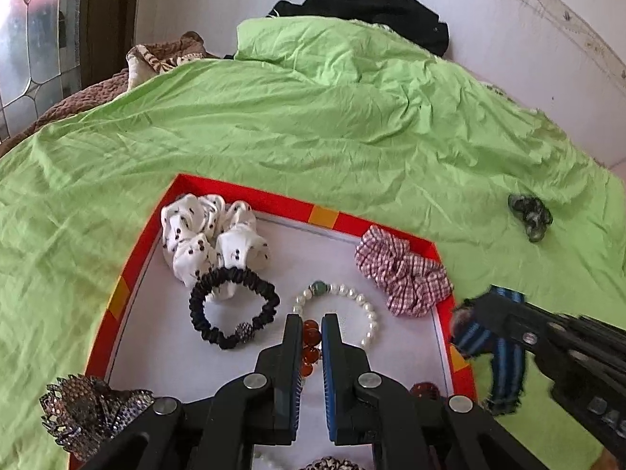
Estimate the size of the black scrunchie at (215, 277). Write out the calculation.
True span: about 5.0 cm
Opposite edges: (206, 273), (255, 333)
Apparent span = sqrt((255 - 206)^2 + (333 - 273)^2) = 77 px
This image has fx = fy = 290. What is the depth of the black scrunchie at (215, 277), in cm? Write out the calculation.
Depth = focal length * true span / apparent span = 290 * 5.0 / 77 = 18.8 cm
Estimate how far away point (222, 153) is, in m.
0.323
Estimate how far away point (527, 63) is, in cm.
55.1
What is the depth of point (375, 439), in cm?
6.4
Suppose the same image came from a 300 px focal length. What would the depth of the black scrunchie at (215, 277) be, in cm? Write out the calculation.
Depth = focal length * true span / apparent span = 300 * 5.0 / 77 = 19.5 cm
